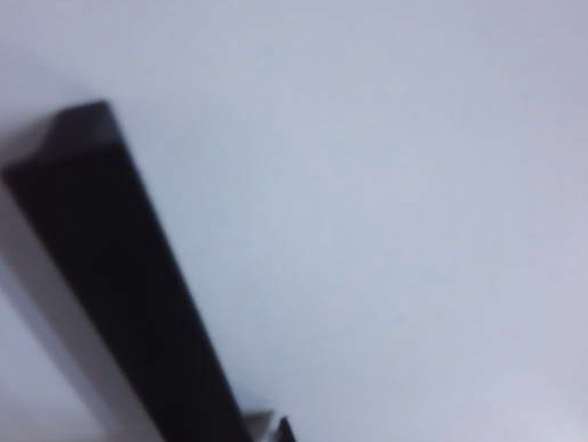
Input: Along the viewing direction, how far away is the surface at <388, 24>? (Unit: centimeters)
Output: About 7.6 centimeters from the camera.
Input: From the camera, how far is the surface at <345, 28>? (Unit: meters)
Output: 0.074 meters or so.
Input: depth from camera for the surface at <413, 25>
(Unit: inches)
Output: Depth: 3.0 inches.
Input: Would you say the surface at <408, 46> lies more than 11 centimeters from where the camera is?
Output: no
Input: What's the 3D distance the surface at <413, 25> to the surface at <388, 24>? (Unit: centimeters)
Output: Best guess: 0.4 centimeters.
